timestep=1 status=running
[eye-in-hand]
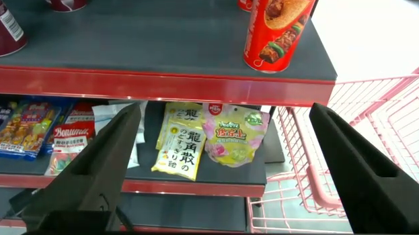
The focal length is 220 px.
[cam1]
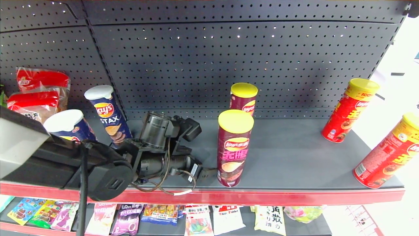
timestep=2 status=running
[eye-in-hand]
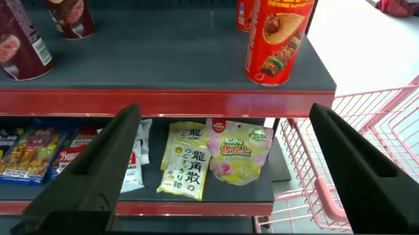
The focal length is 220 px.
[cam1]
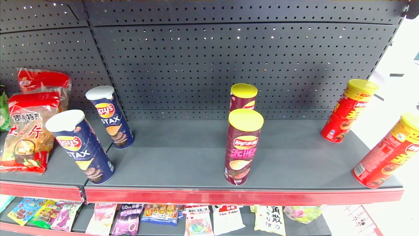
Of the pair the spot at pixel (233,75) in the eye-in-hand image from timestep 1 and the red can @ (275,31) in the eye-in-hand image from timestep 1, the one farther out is the spot at pixel (233,75) in the eye-in-hand image from timestep 1.
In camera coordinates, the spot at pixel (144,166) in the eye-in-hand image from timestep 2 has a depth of 0.685 m.
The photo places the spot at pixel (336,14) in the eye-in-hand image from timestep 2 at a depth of 2.625 m.
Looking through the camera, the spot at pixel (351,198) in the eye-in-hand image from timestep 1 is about 0.088 m away.
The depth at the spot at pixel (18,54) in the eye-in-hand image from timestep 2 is 0.293 m.
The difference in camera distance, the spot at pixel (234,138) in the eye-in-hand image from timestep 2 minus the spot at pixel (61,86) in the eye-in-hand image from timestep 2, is 0.256 m.
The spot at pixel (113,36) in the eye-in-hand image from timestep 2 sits 0.421 m from the camera.
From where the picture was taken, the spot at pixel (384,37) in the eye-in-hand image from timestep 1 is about 2.079 m away.
